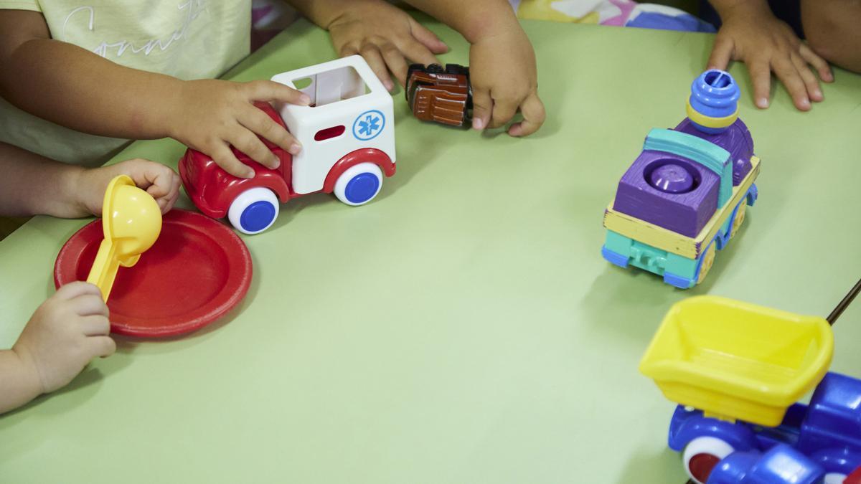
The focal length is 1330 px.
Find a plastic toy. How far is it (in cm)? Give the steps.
Position in the image: (685, 188)
Edge pixels: (646, 269), (735, 84)
Size in the image = √((735 − 646)² + (269 − 84)²) = 205 px
True size ≈ 12.8 cm
Depth = focal length × true size ÷ size in the image = 1330 × 12.8 ÷ 205 = 83.0 cm
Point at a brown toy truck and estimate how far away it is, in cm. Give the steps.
Position in the image: (440, 94)
Edge pixels: (406, 74), (472, 112)
Size in the image = √((472 − 406)² + (112 − 74)²) = 76 px
True size ≈ 5.5 cm
Depth = focal length × true size ÷ size in the image = 1330 × 5.5 ÷ 76 = 96.2 cm
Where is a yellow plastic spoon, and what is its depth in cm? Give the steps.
Position in the image: (124, 231)
Edge pixels: (102, 297), (138, 188)
Size in the image = √((138 − 102)² + (297 − 188)²) = 115 px
True size ≈ 7.2 cm
Depth = focal length × true size ÷ size in the image = 1330 × 7.2 ÷ 115 = 83.3 cm
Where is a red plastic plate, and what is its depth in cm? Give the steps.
Position in the image: (168, 275)
Edge pixels: (54, 279), (250, 272)
Size in the image = √((250 − 54)² + (279 − 272)²) = 196 px
True size ≈ 12.5 cm
Depth = focal length × true size ÷ size in the image = 1330 × 12.5 ÷ 196 = 84.8 cm
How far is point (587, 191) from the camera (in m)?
0.93
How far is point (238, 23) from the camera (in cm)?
104.8
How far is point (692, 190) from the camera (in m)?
0.81
